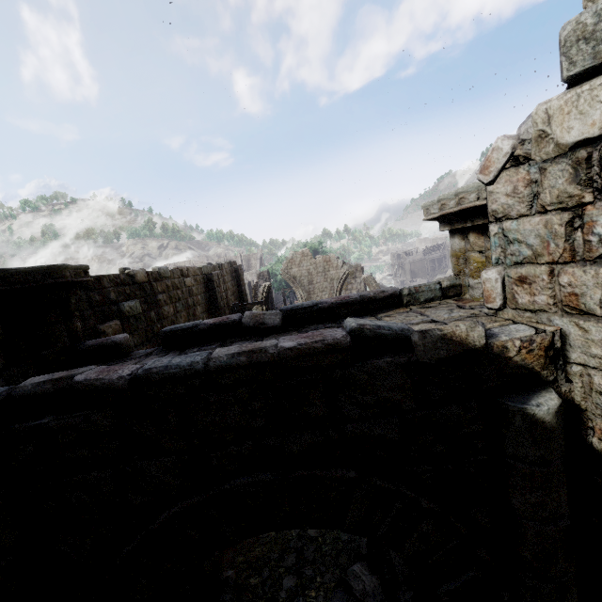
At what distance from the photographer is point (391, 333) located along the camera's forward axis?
2504mm

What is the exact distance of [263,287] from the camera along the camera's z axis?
24.2 m

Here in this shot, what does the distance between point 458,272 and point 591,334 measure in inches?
77.4

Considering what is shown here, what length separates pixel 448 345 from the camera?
240 centimetres

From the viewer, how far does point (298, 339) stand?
96.3 inches

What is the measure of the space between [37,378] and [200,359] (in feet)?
5.19

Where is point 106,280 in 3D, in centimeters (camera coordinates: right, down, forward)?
(-476, -50, 738)

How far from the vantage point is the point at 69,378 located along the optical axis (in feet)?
8.41

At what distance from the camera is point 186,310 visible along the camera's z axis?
1154 centimetres

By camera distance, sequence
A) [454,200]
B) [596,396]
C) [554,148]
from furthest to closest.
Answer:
[454,200], [596,396], [554,148]

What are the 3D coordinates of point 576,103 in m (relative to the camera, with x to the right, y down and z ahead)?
(1.89, -1.36, 2.07)

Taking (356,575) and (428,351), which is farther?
(356,575)

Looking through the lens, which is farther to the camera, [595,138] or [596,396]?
[596,396]

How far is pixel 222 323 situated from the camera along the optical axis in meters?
4.12

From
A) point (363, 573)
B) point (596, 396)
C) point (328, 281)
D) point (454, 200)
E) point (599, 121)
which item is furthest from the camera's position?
point (328, 281)

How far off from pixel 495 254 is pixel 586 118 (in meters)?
1.16

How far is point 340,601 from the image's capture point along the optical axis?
497cm

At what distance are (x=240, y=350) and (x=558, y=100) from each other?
117 inches

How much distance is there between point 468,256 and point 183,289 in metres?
10.1

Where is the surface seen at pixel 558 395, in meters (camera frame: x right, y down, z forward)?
(2.03, 0.75, 2.38)

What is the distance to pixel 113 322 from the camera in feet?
23.7

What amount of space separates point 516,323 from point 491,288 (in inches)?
15.5

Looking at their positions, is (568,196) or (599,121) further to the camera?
(568,196)
